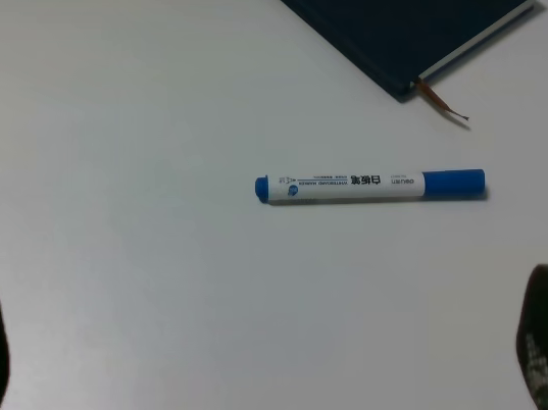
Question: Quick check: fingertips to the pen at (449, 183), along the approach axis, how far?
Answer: 249 mm

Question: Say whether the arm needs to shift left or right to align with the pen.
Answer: Right

